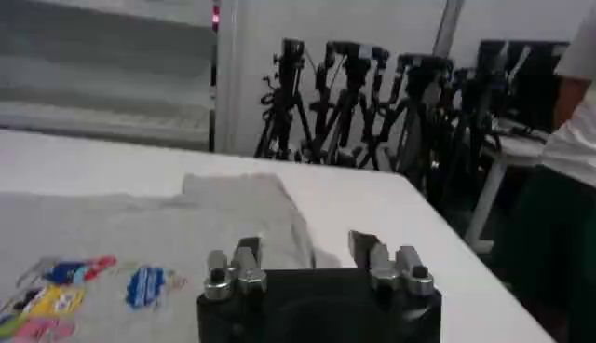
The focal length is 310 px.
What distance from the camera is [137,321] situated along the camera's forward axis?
0.277 meters

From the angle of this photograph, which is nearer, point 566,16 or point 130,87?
point 130,87

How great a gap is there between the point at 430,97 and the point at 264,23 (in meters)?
0.837

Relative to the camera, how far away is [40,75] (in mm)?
1245

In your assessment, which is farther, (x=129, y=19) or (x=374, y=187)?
(x=129, y=19)

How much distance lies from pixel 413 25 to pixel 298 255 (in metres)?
1.594

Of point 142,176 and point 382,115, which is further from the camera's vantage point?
point 382,115

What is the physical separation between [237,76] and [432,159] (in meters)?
0.979

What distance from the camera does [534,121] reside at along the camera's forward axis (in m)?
1.328

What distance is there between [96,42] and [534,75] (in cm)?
181.5

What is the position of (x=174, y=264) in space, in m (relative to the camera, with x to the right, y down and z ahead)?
(-0.146, 0.099, 0.353)

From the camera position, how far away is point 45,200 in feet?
1.428

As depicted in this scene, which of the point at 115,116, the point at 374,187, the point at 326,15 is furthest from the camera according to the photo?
the point at 326,15

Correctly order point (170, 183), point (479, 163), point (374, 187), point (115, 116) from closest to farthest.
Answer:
1. point (170, 183)
2. point (374, 187)
3. point (115, 116)
4. point (479, 163)

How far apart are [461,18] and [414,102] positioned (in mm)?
728

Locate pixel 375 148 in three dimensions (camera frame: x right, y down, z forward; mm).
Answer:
(326, -127, 1360)

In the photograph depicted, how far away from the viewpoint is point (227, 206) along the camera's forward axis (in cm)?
48.9

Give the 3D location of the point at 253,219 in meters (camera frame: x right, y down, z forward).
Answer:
(-0.072, 0.063, 0.464)

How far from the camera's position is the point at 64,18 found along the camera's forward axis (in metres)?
1.187

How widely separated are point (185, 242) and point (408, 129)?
1056 millimetres

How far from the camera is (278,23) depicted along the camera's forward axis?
147.6cm

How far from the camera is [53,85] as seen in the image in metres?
1.262

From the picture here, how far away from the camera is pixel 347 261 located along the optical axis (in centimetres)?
40.0
